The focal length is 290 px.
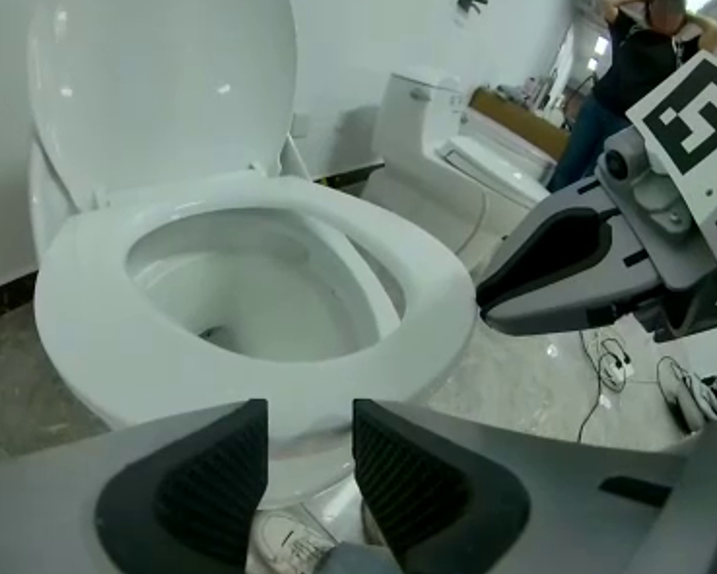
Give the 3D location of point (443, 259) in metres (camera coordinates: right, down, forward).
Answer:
(0.064, -0.020, 0.218)

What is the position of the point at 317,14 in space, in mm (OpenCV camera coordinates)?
(-87, -808, 662)

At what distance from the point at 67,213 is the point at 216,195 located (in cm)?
20.8

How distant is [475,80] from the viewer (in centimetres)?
181.6

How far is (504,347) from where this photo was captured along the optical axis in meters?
1.045

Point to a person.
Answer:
(646,55)

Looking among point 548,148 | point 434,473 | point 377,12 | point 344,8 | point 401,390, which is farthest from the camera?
point 548,148

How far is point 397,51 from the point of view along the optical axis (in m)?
1.039

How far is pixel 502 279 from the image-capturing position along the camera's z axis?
189 millimetres

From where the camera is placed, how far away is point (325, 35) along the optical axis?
73.9 centimetres

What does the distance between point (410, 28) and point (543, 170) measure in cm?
103.3

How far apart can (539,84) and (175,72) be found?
2.731 meters

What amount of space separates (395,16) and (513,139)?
3.265 feet

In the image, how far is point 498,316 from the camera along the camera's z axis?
174 mm

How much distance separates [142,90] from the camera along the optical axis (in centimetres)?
26.3

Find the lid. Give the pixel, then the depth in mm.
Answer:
(162, 35), 240 mm

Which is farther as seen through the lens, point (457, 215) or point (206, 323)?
point (457, 215)

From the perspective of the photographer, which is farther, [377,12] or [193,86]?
[377,12]

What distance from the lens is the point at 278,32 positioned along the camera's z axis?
0.332 m
